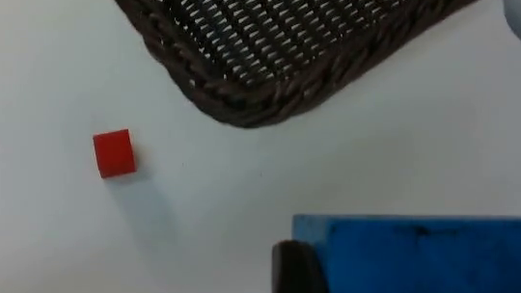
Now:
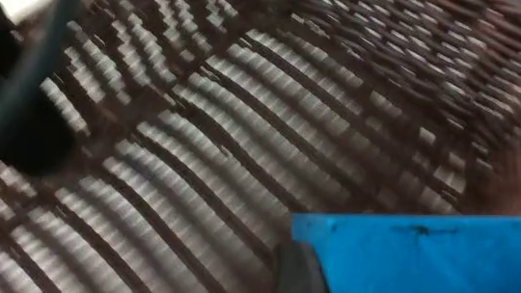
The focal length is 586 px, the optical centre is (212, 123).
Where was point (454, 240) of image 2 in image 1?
moved
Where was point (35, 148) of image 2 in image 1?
out of view
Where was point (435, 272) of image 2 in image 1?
moved
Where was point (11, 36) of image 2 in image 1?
out of view
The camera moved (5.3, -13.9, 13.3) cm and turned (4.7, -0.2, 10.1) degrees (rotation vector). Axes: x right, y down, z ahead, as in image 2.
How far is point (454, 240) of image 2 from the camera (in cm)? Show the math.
Same point in image 1: it moved, so can't triangulate
Depth ≈ 9.6 cm
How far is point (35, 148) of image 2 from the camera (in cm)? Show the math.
Same point in image 1: out of view, so can't triangulate
Depth ≈ 22.2 cm
